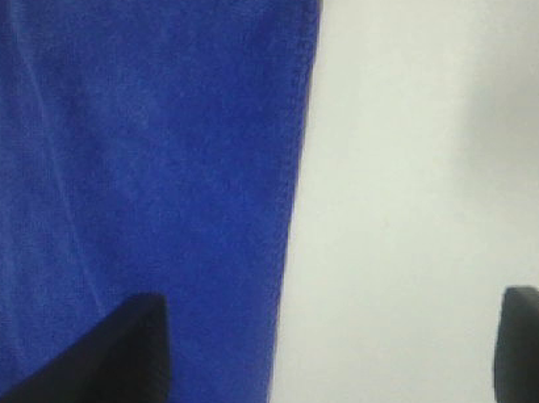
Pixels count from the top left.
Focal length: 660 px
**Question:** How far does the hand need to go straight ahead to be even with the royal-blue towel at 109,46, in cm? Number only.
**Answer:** 15.0

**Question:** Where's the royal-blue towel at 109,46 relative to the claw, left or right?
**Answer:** left

